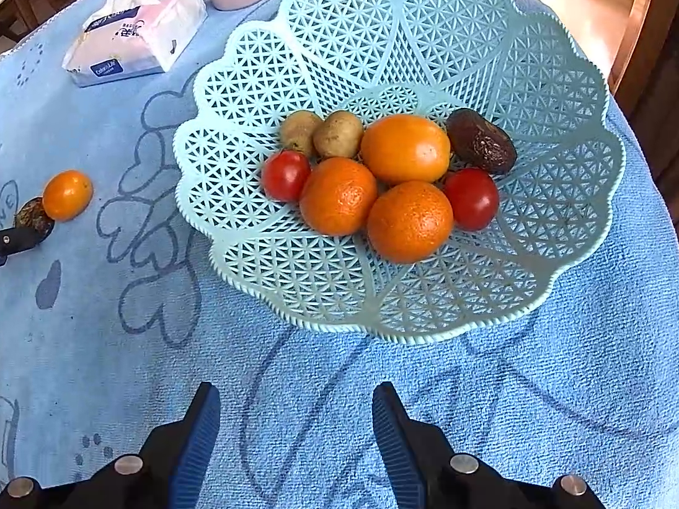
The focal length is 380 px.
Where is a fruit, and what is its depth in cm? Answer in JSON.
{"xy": [408, 221], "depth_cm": 14.8}
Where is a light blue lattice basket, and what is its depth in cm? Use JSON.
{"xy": [429, 43], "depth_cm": 18.1}
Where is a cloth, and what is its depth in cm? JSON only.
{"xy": [88, 341], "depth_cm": 21.9}
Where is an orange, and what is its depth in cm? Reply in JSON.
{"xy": [402, 146], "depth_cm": 15.8}
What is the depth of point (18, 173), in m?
0.296
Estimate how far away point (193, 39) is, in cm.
27.7
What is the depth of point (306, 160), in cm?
18.4
